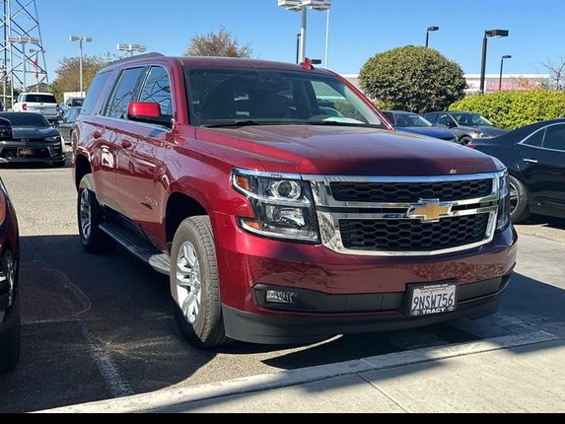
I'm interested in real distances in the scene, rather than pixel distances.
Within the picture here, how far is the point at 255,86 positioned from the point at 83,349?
7.97 feet

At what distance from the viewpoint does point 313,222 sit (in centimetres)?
348

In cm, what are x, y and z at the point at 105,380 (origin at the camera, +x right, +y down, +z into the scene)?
(-105, 100, 372)

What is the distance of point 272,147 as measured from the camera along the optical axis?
12.5 ft

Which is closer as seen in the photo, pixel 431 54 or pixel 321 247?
pixel 321 247

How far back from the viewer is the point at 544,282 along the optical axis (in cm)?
617

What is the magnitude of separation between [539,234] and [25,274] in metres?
6.68

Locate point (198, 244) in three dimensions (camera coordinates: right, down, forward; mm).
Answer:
(-519, 198, 3867)

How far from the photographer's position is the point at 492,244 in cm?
405

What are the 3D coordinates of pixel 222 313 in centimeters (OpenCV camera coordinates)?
(-36, 61, 377)

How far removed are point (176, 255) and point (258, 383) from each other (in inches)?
46.4

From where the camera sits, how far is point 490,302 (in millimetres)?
4110

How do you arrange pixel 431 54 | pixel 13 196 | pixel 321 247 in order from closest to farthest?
pixel 321 247 → pixel 13 196 → pixel 431 54

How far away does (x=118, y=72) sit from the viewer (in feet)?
21.0

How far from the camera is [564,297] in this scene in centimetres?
571

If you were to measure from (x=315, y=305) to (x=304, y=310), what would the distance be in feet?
0.22

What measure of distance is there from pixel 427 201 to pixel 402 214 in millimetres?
186

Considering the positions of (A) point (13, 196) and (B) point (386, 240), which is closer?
(B) point (386, 240)

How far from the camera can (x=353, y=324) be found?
3567 mm

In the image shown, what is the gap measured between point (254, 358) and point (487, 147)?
6.90 metres

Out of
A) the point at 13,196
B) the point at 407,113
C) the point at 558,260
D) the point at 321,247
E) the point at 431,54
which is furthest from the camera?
the point at 431,54

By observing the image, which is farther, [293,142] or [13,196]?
[13,196]

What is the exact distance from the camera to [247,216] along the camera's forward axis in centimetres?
352
